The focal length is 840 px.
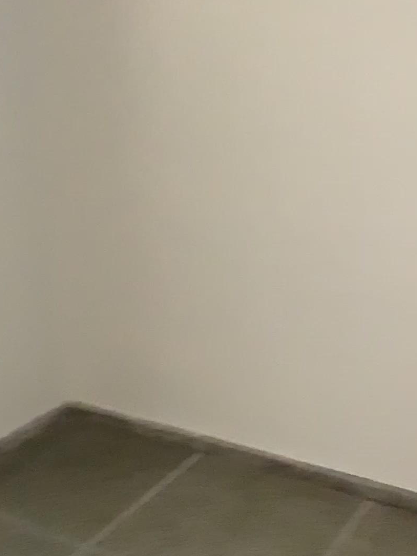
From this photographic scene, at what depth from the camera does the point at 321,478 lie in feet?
9.37

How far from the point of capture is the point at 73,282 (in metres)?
3.21

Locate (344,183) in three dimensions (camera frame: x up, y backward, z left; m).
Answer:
(0.29, -2.54, -0.41)

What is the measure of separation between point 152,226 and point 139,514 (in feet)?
3.22

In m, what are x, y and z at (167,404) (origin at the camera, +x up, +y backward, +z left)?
(-0.47, -3.13, 0.15)

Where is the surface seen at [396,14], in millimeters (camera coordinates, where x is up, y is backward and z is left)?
(722, -2328, -515)

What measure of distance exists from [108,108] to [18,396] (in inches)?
46.0

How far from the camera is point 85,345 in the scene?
328 centimetres

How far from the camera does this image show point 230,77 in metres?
2.64

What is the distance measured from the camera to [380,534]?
2.58m

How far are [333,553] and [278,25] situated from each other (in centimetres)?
159

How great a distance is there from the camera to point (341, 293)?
2.65 meters

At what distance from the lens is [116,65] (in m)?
2.84

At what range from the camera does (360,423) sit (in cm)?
273

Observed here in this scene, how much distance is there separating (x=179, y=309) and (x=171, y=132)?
0.62 metres

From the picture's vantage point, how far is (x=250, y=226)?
108 inches
